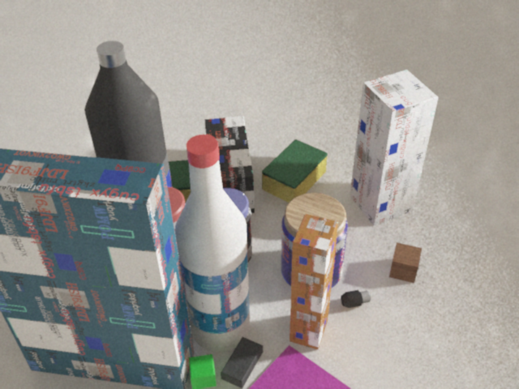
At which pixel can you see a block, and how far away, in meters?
[242, 362], 0.751 meters

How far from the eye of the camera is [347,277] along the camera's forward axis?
860 mm

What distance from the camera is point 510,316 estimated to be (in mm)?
812

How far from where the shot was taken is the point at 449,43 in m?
1.277

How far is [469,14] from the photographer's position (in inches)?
53.37

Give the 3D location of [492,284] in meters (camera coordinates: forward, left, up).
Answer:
(0.849, -0.312, -0.120)

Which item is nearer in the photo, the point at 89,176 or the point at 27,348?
the point at 89,176

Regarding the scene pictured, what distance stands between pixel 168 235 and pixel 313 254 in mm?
156

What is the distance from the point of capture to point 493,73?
3.935 ft

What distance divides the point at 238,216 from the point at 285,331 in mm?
209

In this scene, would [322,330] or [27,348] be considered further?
[322,330]

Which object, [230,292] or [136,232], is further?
[230,292]

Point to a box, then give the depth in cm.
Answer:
(311, 279), 69.0 cm

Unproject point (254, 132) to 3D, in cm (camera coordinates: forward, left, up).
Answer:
(108.4, 0.9, 10.6)

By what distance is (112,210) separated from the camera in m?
0.535

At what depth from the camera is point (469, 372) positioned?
0.756 meters

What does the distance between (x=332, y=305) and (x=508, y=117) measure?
1.688 ft

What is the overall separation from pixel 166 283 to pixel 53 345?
0.193 meters

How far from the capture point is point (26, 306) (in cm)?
66.5
